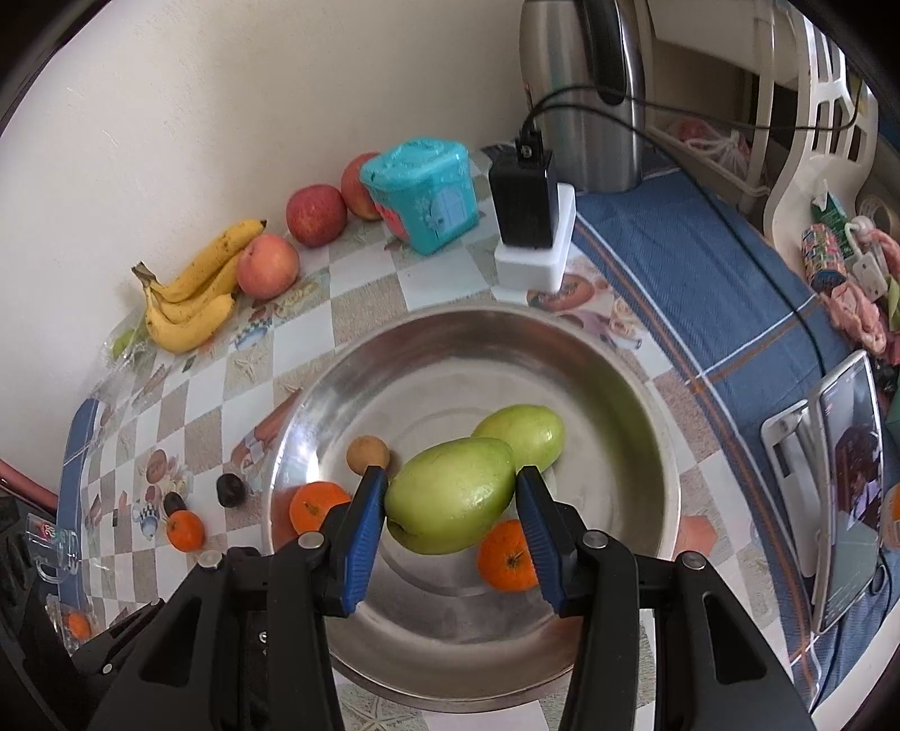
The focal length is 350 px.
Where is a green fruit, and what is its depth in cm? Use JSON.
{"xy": [448, 496], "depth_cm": 10.3}
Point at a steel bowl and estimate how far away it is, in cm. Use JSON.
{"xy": [432, 638], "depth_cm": 15.5}
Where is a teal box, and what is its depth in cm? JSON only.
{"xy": [420, 184], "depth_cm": 23.4}
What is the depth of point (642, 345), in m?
0.204
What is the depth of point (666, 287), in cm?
21.9
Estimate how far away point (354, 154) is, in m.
0.355
